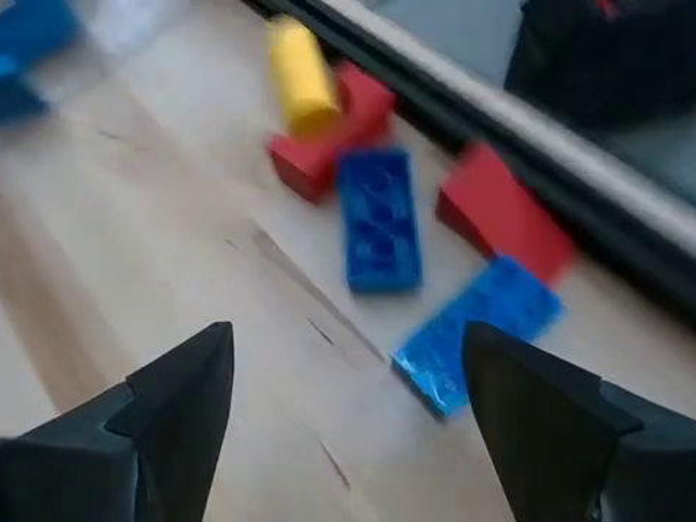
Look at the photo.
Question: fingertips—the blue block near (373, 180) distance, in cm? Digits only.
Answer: 12.6

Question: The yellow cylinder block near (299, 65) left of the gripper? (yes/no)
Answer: Yes.

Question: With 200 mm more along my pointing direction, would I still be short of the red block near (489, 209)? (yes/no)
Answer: No.

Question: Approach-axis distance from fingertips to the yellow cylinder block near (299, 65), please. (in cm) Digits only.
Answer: 16.9

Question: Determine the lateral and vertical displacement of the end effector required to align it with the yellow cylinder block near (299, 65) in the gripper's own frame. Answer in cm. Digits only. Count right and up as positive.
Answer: [-1.2, +6.6]

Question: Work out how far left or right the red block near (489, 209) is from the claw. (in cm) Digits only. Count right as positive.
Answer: +7.2

